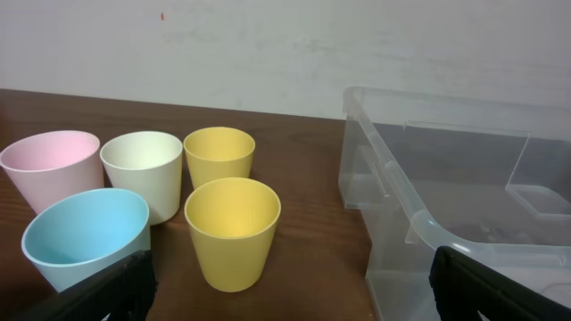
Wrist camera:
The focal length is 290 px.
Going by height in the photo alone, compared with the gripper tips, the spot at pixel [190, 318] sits lower.
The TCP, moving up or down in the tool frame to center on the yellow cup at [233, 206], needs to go 8.6 centimetres down.
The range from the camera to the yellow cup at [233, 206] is 27.2 centimetres.
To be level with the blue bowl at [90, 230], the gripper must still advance 11.7 centimetres.
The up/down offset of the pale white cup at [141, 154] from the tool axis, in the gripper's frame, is 6.4 centimetres down.
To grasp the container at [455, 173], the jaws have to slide right.
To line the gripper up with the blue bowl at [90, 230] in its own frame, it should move 16.3 centimetres left and 8.4 centimetres down.
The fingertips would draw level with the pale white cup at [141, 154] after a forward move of 22.3 centimetres.
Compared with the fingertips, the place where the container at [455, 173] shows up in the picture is higher.
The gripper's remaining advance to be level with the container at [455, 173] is 32.2 centimetres.
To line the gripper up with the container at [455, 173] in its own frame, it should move 26.0 centimetres right and 14.1 centimetres down.
